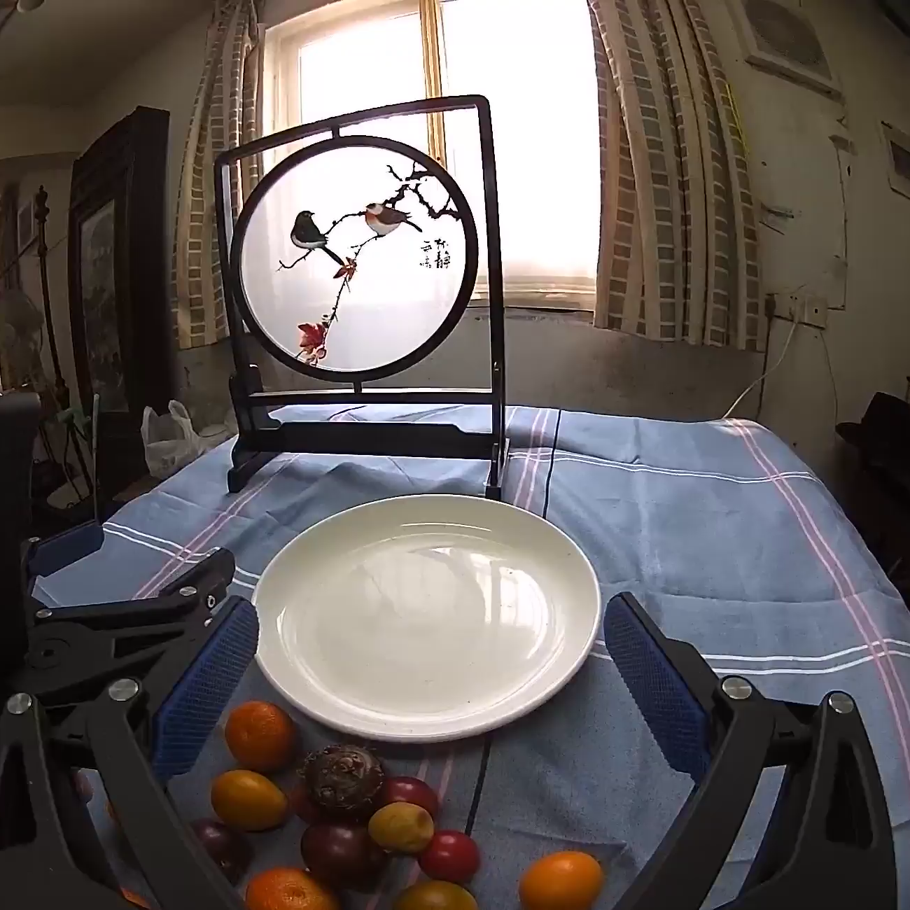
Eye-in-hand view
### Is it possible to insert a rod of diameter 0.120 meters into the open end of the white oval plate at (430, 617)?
yes

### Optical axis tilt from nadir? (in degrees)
65 degrees

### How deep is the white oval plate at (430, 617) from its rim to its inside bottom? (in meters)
0.029 meters

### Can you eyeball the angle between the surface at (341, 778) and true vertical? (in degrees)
84 degrees

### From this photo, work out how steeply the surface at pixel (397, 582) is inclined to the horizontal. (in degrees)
1 degree

